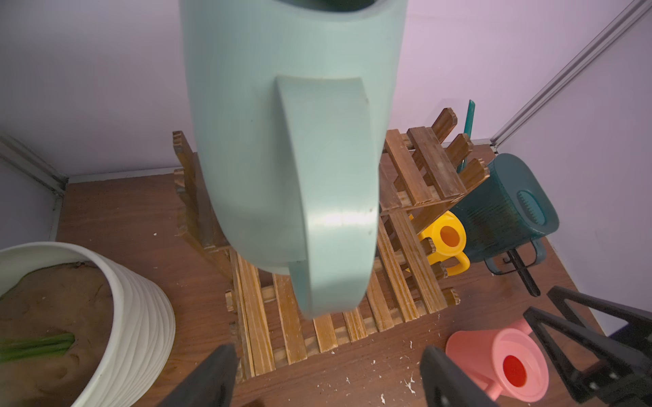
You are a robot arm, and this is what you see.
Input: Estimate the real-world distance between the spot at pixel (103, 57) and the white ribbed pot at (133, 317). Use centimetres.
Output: Straight line: 33.7 cm.
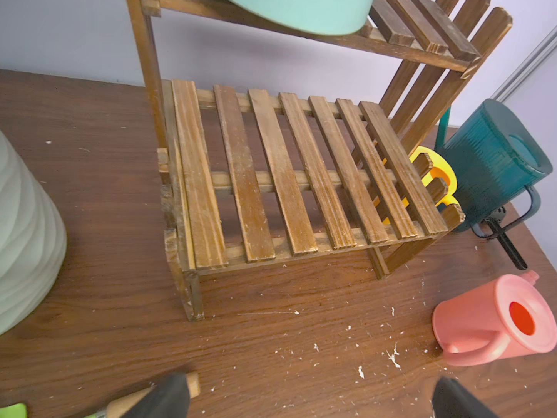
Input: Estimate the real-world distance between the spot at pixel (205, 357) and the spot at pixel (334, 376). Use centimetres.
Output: Straight line: 16.5 cm.
